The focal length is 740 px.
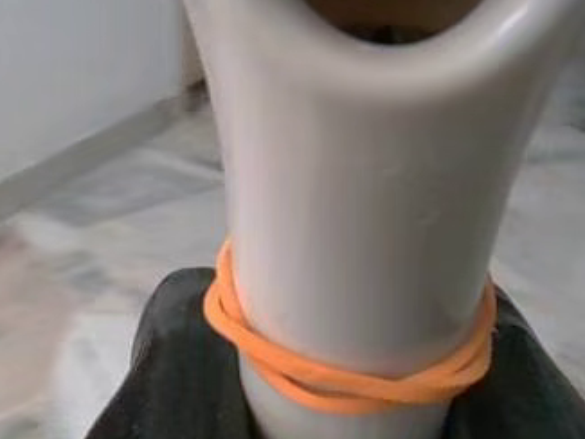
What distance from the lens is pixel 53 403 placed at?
3.305 feet

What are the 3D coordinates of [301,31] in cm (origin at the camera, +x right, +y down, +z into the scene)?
(0.1, -1.8, 7.2)

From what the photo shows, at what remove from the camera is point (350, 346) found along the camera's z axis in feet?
0.195

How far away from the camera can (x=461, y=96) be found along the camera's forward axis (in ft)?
0.241

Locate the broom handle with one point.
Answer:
(351,182)

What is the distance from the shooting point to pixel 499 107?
2.95 inches

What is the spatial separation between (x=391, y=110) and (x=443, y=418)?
0.099 feet

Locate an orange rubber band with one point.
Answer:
(351, 384)

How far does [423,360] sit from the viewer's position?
6.2 centimetres

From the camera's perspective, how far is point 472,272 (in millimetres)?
61

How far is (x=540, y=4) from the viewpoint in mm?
71

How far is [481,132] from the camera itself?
7.6cm

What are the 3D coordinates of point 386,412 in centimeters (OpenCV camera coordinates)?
(0.8, 1.7, 6.3)
